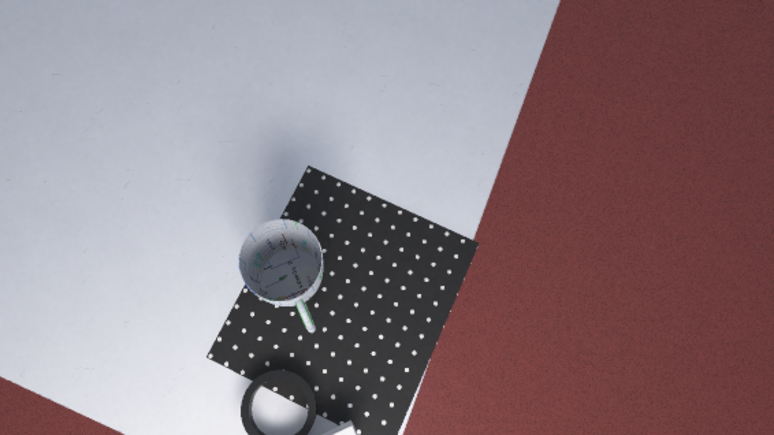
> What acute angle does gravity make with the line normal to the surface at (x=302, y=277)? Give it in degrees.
0°
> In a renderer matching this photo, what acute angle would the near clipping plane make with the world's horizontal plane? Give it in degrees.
17°
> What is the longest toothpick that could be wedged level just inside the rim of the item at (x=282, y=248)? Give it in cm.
9.6cm
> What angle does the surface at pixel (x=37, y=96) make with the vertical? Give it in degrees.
90°
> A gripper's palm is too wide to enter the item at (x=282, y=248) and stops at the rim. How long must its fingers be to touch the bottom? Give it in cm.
12.2cm
